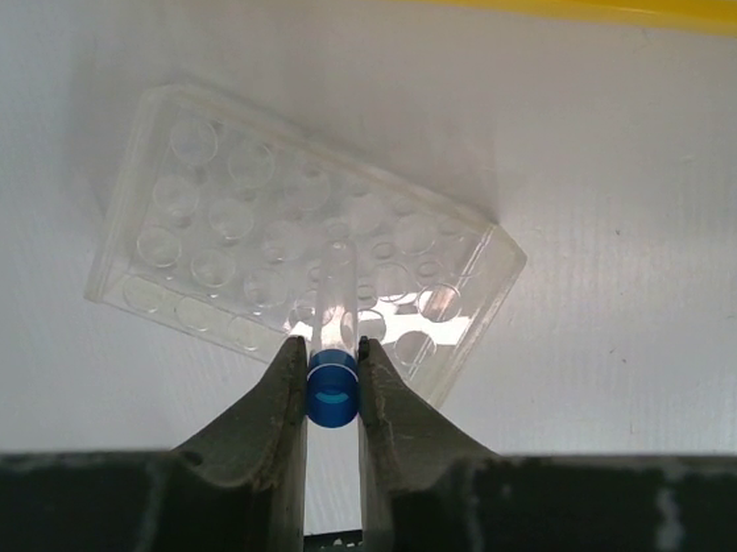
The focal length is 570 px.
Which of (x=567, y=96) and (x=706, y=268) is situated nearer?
(x=567, y=96)

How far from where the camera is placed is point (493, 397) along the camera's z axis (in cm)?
25.0

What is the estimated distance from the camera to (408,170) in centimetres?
21.2

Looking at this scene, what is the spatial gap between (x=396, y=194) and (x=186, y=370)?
0.387ft

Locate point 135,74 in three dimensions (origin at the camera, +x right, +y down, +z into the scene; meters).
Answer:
(-0.082, -0.071, 0.195)

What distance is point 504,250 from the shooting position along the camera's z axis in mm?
225

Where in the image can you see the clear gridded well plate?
[228,215]

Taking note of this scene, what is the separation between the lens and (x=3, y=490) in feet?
0.102

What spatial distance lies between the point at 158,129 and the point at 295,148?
0.164ft

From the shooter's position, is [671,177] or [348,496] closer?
[671,177]

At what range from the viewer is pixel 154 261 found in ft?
0.720

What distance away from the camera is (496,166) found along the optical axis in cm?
21.2

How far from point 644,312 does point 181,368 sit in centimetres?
19.6

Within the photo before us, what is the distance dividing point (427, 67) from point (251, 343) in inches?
5.04

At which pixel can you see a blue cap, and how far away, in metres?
(334,391), 0.135 metres

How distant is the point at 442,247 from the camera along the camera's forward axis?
8.71 inches

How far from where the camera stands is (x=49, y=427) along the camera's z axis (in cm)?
25.1

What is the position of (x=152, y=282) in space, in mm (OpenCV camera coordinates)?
(-87, 3, 223)

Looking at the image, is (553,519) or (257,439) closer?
(553,519)
